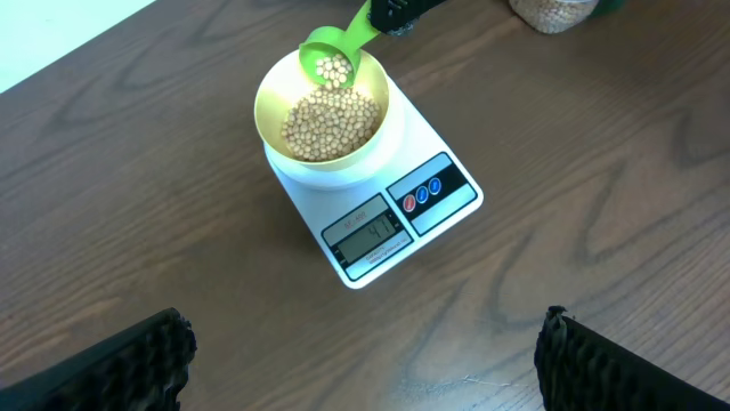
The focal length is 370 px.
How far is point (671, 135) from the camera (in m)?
0.354
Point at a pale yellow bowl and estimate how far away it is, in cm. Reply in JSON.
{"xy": [285, 86], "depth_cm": 34.6}
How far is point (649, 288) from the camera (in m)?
0.313
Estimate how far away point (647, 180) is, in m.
0.342
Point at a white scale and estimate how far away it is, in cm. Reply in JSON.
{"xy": [376, 216], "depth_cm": 34.2}
